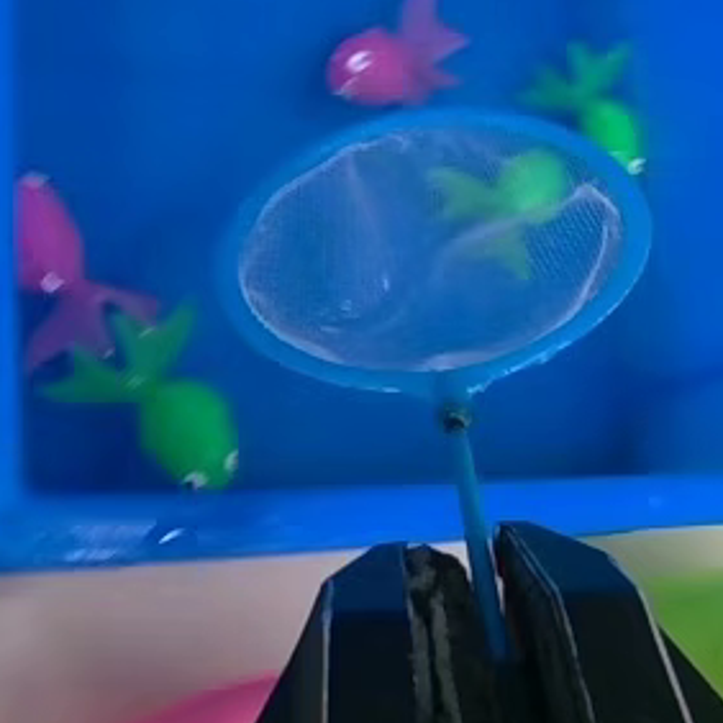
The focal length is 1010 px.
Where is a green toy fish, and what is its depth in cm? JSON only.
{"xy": [531, 191], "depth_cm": 17.9}
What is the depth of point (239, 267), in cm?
17.4
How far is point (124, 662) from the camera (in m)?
0.204
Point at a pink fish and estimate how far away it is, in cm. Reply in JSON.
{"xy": [383, 67], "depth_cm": 24.1}
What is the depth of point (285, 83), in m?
0.232
